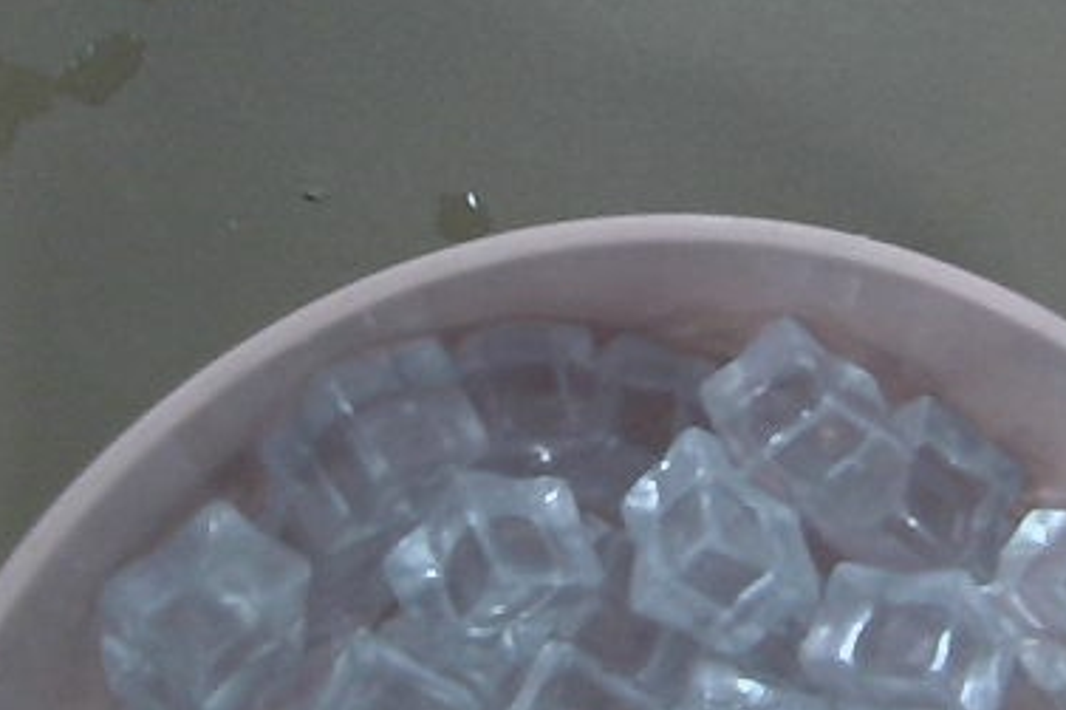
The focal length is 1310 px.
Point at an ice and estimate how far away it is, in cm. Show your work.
Location: (202, 620)
Edges: (128, 706), (277, 542)
Size in the image = √((277 − 128)² + (706 − 542)²) = 222 px
Physical size ≈ 3.0 cm
Depth = focal length × physical size / size in the image = 1310 × 3.0 / 222 = 17.7 cm
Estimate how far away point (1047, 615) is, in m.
0.196
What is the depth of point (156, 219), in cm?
25.8
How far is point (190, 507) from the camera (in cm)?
18.2
